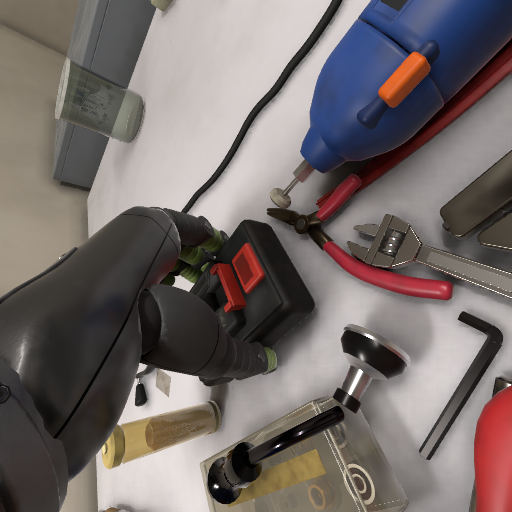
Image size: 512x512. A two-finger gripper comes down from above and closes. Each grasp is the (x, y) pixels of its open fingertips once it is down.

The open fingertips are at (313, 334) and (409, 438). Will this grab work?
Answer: Yes

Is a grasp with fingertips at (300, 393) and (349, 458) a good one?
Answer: Yes

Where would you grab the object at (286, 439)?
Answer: [[310, 384], [363, 453]]

